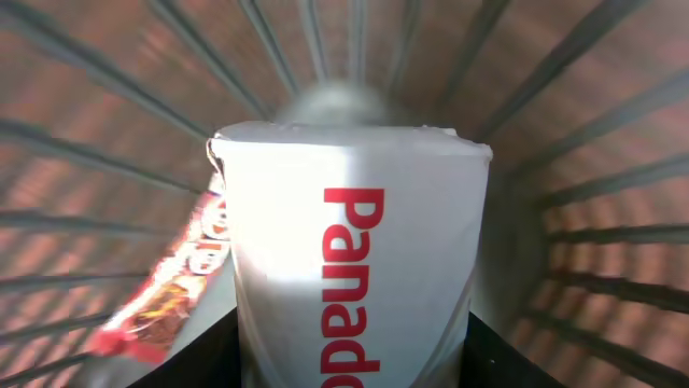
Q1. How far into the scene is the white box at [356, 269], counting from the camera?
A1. 62 mm

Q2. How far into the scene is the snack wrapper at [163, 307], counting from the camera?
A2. 248 mm

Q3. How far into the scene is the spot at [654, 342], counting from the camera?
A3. 155 mm

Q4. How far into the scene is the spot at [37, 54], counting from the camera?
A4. 113 mm

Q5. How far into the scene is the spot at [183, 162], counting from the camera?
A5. 209 mm

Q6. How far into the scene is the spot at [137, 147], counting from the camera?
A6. 174 mm

